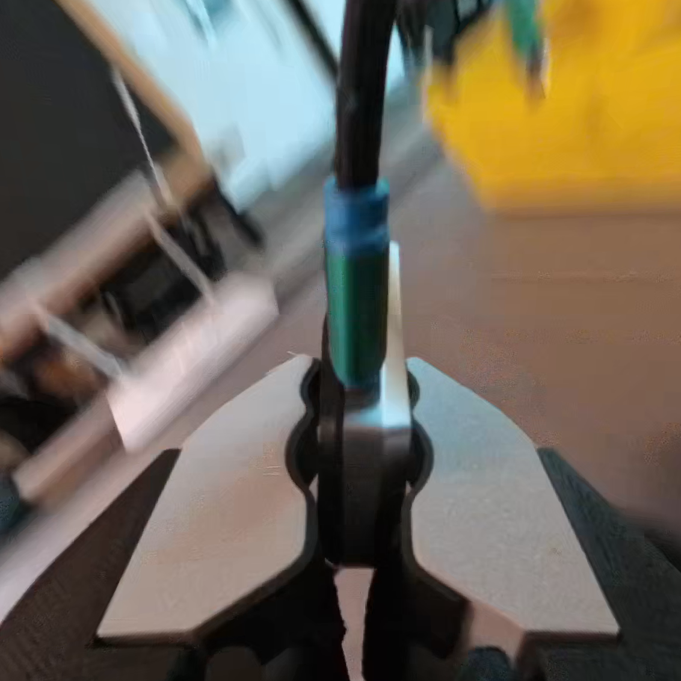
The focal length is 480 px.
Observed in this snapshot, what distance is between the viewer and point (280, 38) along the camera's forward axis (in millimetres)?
4682

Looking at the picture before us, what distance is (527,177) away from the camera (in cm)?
35.7

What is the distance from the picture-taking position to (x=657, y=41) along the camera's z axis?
0.790ft

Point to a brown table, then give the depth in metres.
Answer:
(630, 325), 0.254 metres

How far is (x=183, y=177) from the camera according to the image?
1.706ft

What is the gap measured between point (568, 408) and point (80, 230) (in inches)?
17.87

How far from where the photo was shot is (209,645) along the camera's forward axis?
0.059m

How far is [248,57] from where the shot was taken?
4.747 m

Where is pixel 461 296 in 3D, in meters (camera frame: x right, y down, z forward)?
(0.091, -0.030, 0.365)

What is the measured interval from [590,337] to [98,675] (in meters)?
0.270

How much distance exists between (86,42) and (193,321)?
11.78 inches

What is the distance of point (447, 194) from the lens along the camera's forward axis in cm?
52.9

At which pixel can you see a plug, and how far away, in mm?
(364, 475), 89 mm

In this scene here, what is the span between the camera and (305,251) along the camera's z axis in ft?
2.096

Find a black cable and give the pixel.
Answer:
(373, 12)

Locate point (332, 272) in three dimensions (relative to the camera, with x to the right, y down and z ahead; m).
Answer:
(-0.001, -0.011, 0.087)

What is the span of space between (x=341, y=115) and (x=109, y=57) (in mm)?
528
